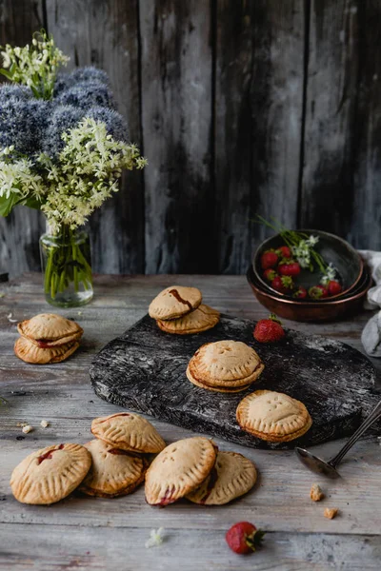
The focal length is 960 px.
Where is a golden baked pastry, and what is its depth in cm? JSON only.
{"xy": [50, 474], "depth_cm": 95.9}
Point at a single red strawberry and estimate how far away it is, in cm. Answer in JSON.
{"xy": [244, 538], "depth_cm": 90.7}
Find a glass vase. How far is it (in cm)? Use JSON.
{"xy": [67, 267], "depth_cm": 128.1}
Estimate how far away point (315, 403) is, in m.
1.064
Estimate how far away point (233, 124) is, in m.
1.386
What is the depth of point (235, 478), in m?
0.971
